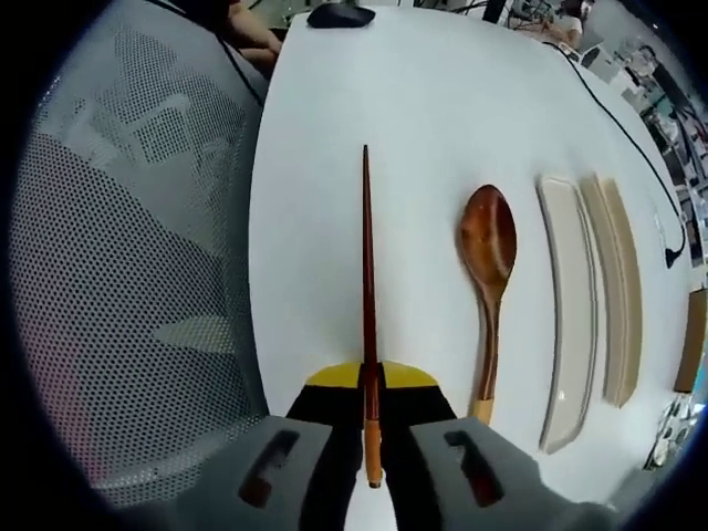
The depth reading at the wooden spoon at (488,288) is 4.8 inches.
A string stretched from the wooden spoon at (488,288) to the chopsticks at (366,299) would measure 2.8 inches.
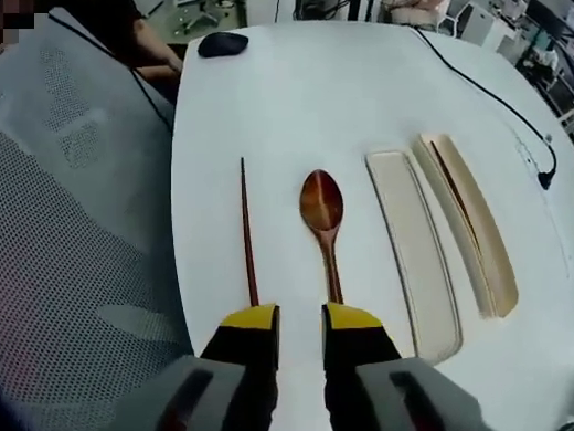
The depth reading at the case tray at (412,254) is 7.9 inches.
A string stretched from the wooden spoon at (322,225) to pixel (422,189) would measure 4.9 inches.
